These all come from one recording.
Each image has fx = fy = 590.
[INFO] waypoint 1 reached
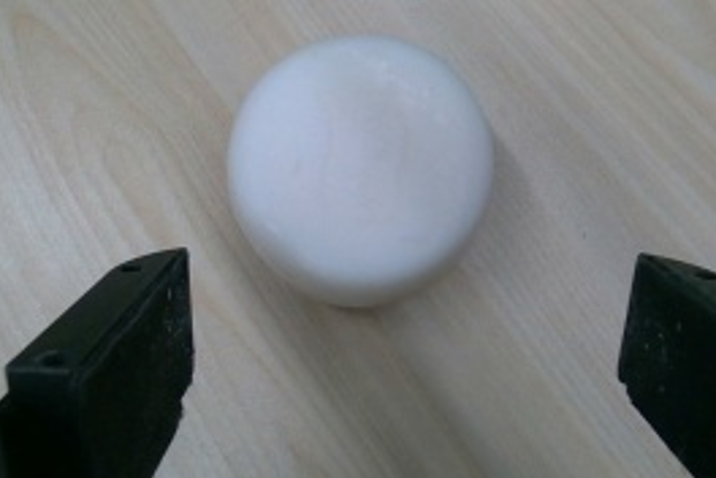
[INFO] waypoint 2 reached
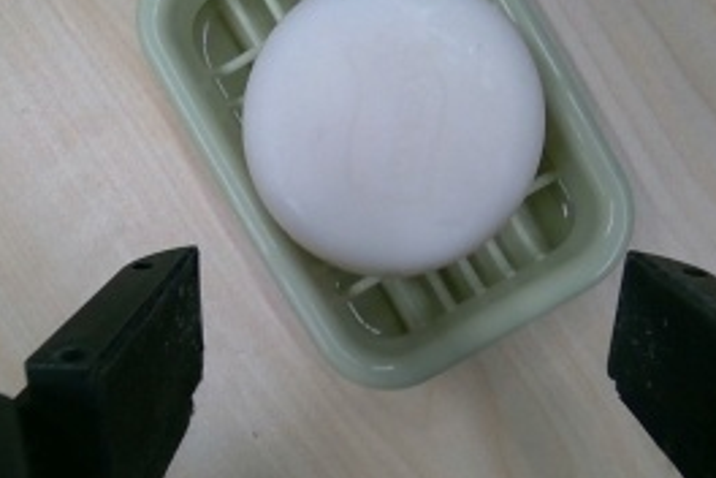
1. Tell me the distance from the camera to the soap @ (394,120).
Approximately 0.121 metres
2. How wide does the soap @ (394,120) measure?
Approximately 0.064 metres
